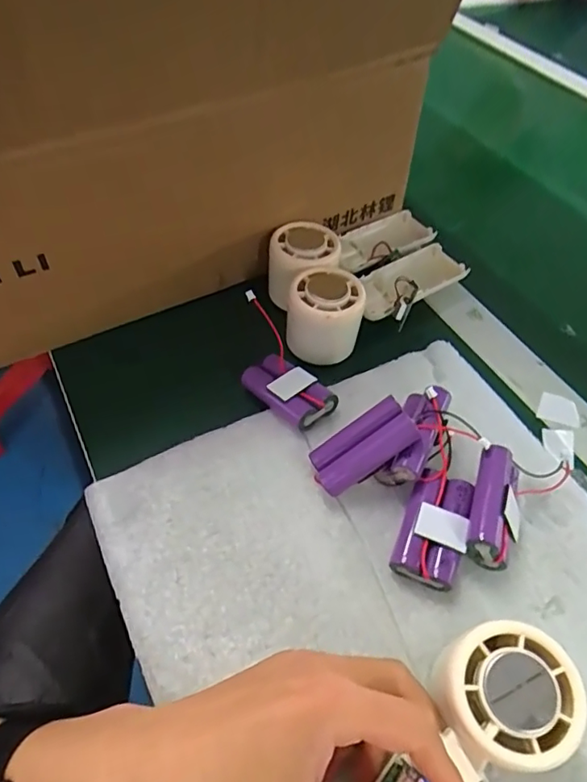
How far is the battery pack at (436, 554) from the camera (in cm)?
31.6
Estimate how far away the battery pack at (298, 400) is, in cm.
37.5
